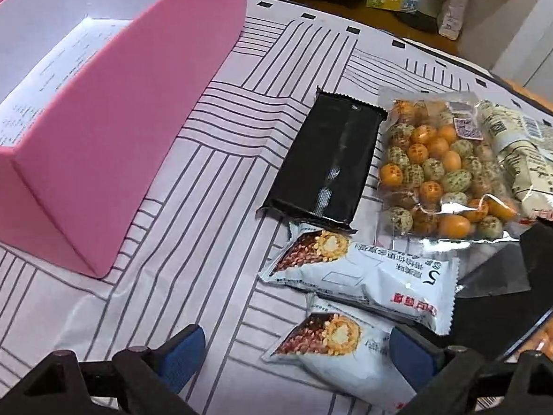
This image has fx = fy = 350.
**Which vertical edge of the picture, left or right, is furthest from the cream bag @ 543,165?
[1] right
[2] left**
2

**Would swinging the camera right bring the open-topped pink box @ 102,123 closer to the middle of the image?
[1] no
[2] yes**
1

**With pixel columns counted from the left edge, is the open-topped pink box @ 102,123's column minus the centre column negative or positive?
[1] positive
[2] negative**
2

